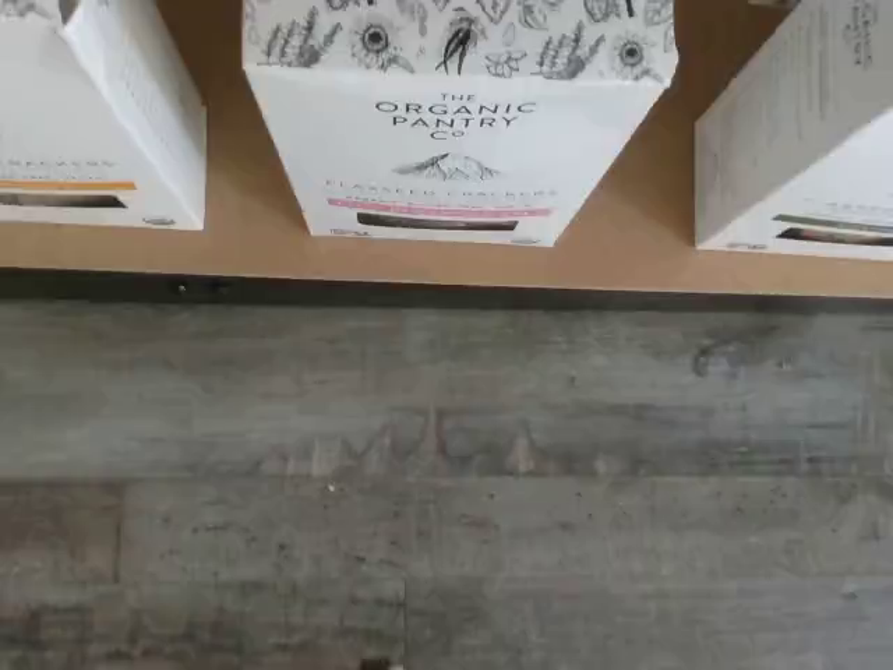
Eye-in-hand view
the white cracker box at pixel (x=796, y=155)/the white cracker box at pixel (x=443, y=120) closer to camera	the white cracker box at pixel (x=443, y=120)
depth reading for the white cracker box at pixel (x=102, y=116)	0.279 meters
